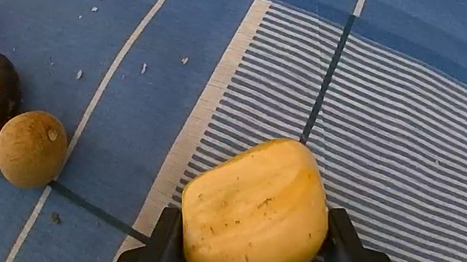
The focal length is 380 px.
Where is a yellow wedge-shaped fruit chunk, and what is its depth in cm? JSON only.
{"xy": [253, 213], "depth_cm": 10.1}
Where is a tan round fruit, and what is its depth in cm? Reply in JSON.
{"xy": [32, 143], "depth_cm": 11.1}
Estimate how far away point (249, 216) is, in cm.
10.1
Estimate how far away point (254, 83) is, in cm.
14.1
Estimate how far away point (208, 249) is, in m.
0.100
